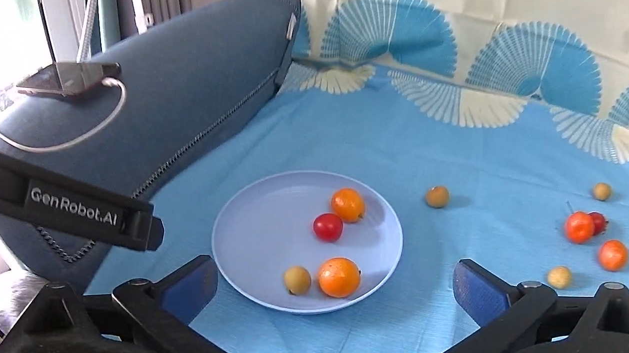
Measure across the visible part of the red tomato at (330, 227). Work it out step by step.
True size ≈ 3.2 cm
Edge pixels: (312, 227), (343, 227)
Size in pixels = 343 - 312 = 31 px
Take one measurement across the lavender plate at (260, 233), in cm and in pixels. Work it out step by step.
True size ≈ 19.1 cm
Edge pixels: (211, 242), (402, 242)
Size in pixels = 402 - 211 = 191 px
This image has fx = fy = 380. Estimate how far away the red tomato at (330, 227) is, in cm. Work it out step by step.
Distance from the camera = focal length * true size / size in pixels = 380 * 3.2 / 31 = 39.2 cm
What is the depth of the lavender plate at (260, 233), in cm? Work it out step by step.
Distance from the camera = focal length * true size / size in pixels = 380 * 19.1 / 191 = 38.0 cm
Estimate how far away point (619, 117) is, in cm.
55.5
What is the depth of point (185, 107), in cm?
45.6
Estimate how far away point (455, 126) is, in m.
0.571
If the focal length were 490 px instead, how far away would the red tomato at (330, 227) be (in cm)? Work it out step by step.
Distance from the camera = focal length * true size / size in pixels = 490 * 3.2 / 31 = 50.6 cm
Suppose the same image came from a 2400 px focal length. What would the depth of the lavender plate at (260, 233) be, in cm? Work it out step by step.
Distance from the camera = focal length * true size / size in pixels = 2400 * 19.1 / 191 = 240.0 cm
